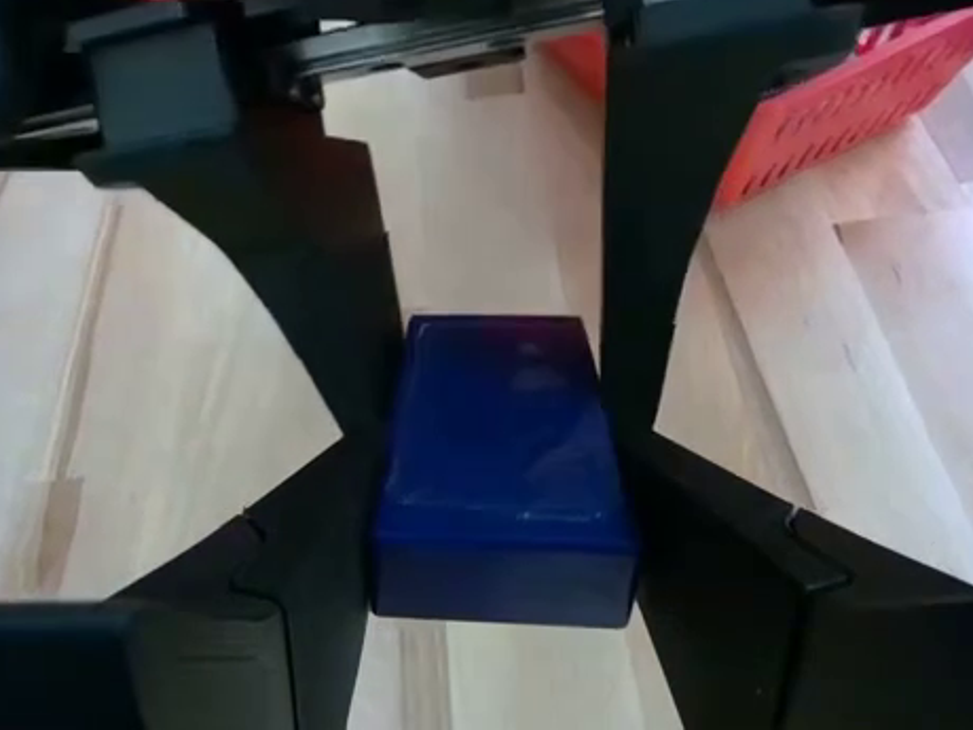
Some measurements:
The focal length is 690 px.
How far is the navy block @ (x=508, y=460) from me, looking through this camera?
3.8in
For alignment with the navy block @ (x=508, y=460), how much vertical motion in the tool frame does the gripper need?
0.3in up
